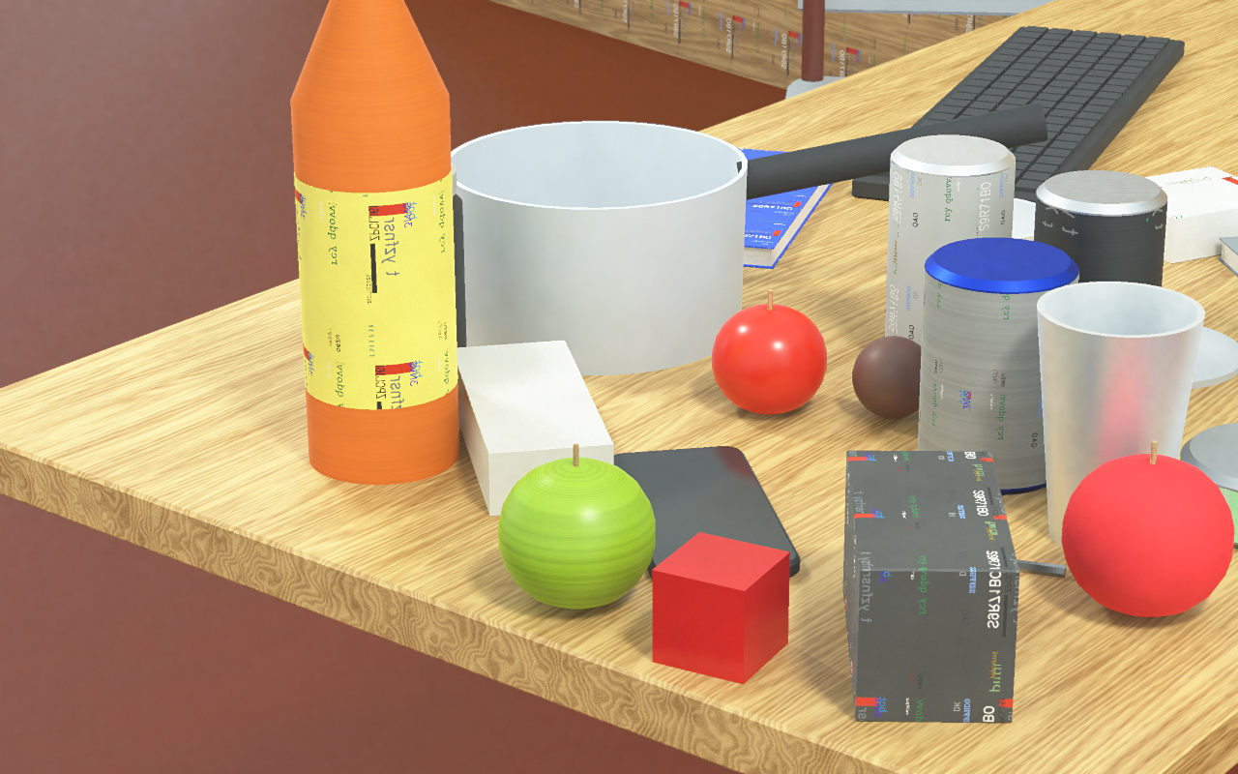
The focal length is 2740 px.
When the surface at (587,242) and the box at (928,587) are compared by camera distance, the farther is the surface at (587,242).
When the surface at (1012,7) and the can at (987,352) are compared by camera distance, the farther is the surface at (1012,7).
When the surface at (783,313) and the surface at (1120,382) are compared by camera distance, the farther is the surface at (783,313).
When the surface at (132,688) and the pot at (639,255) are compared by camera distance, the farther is the surface at (132,688).
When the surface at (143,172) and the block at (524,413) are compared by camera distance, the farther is the surface at (143,172).
